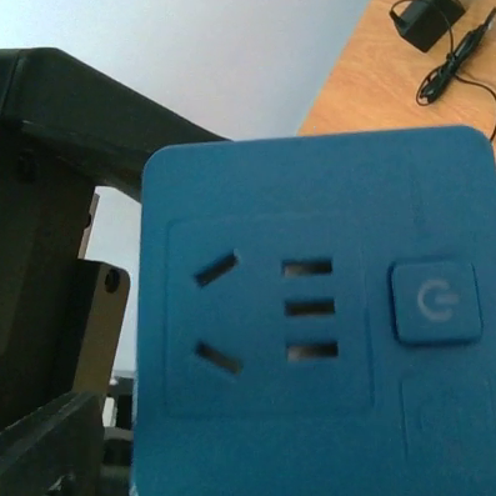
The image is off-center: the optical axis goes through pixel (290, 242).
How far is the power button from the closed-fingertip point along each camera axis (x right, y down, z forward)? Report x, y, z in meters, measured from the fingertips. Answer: (0.021, -0.025, -0.024)
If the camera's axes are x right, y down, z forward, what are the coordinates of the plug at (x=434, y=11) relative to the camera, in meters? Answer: (0.123, -0.196, 0.415)
